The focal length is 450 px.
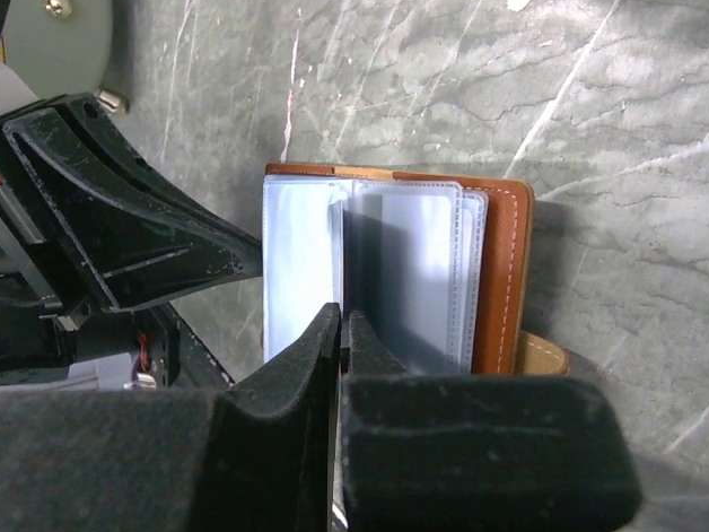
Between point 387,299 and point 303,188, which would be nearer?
point 387,299

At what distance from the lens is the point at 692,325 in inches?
3.96

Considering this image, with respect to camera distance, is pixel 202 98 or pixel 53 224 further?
pixel 202 98

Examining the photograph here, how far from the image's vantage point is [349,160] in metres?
0.189

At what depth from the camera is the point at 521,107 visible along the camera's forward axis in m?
0.127

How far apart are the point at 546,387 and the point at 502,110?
11.7cm

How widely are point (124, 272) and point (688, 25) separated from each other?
235 mm

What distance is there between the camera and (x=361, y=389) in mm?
34

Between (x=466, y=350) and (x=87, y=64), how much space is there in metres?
0.427

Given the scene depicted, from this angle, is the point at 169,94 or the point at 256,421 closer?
the point at 256,421

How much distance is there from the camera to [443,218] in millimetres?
137

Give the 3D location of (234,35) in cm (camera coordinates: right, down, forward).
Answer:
(-7.0, -13.4, 25.7)

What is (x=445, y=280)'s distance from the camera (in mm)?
140

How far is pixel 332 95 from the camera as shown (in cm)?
19.3

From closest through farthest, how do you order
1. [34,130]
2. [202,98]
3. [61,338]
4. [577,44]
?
1. [577,44]
2. [34,130]
3. [202,98]
4. [61,338]

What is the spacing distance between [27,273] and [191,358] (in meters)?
0.181

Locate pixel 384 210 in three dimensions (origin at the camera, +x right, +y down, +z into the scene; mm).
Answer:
(11, -20, 161)

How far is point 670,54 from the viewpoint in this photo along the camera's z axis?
0.323 ft

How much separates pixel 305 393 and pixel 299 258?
12.9 cm

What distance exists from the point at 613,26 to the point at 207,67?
0.253 metres

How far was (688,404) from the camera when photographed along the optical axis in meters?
0.103

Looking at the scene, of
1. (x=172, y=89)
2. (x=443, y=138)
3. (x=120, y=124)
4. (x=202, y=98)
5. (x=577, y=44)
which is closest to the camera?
(x=577, y=44)

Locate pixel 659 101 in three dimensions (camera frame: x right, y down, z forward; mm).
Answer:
(71, -38, 101)
